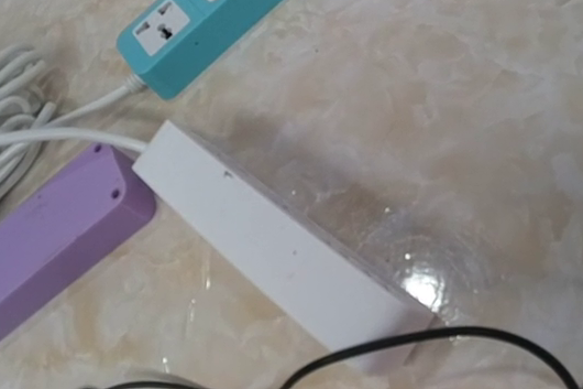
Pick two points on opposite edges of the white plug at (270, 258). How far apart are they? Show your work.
Physical size ≈ 3.1 cm
Opposite edges: (252, 283), (299, 221)
Size in the image = √((299 − 252)² + (283 − 221)²) = 78 px
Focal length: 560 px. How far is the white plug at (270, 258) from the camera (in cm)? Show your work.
Depth = focal length × physical size / size in the image = 560 × 3.1 / 78 = 22.3 cm
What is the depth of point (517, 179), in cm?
25.5
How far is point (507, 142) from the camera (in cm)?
26.5
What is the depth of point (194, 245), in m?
0.30
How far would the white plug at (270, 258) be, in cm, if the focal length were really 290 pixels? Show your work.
Depth = focal length × physical size / size in the image = 290 × 3.1 / 78 = 11.5 cm
